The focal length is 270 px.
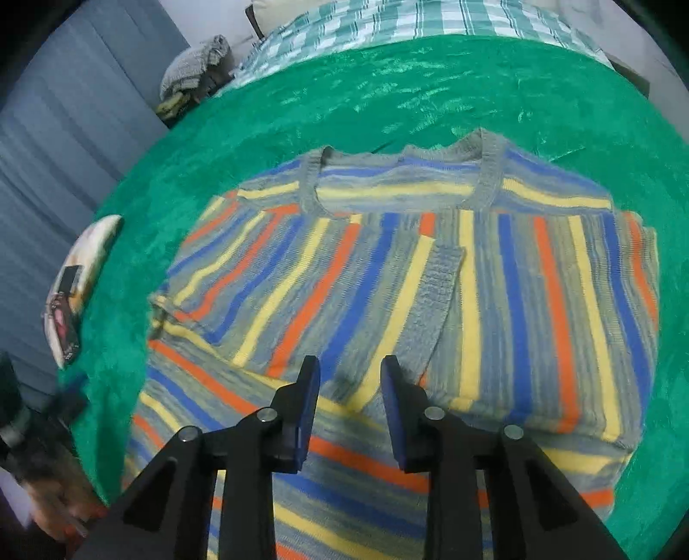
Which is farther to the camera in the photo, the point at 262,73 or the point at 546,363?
the point at 262,73

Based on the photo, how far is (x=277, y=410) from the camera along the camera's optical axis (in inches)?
3.15

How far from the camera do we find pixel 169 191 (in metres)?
0.362

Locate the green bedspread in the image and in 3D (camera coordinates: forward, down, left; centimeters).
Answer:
(387, 86), at (30.0, -30.4, -5.8)

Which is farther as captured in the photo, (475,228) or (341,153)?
(341,153)

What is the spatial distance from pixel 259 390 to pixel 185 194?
1.096 feet

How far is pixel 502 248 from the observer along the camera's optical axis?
0.446ft

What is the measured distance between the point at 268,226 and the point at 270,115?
0.311 metres

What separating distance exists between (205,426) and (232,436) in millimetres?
111

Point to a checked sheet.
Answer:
[409, 17]

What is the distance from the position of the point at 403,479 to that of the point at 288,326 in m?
0.107

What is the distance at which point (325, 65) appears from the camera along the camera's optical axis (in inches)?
18.64

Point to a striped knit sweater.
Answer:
(430, 267)

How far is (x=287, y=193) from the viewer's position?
21.4 cm

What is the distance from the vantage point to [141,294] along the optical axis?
0.810 feet

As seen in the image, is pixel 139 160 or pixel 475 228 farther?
pixel 139 160

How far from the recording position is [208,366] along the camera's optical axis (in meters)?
0.159

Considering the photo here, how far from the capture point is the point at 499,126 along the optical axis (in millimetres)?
191

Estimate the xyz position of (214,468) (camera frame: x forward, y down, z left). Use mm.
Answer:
(62, 55, 42)

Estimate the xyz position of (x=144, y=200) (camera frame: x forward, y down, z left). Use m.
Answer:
(0.408, -0.195, 0.432)
